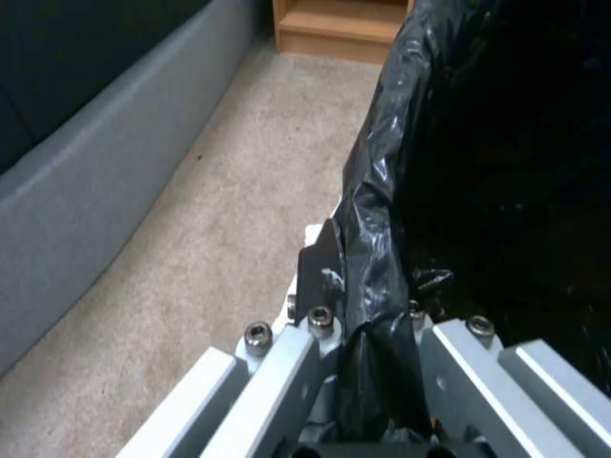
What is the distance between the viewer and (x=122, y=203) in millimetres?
535

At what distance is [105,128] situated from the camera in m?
0.479

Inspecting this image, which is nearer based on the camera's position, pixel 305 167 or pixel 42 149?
pixel 42 149

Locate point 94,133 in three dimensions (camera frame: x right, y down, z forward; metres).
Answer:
(-0.319, -0.112, 0.463)

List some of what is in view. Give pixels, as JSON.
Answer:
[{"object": "liner", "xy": [375, 210]}]

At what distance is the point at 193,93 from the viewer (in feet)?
2.254

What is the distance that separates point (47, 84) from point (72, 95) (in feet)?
0.112

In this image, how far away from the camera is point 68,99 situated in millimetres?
444

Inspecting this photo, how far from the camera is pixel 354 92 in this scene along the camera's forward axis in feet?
2.694

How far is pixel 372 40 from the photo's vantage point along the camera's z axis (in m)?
0.876

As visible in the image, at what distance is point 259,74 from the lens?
2.892 feet

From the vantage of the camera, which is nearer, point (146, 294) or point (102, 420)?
point (102, 420)

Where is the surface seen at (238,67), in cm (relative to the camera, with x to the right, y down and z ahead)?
(-19.3, -35.6, 88.6)

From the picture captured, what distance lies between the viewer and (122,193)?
0.531 m

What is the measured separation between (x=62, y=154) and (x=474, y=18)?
50.8 cm

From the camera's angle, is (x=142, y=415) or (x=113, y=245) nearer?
(x=142, y=415)

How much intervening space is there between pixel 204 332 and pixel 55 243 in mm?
233

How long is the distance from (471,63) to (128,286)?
20.84 inches
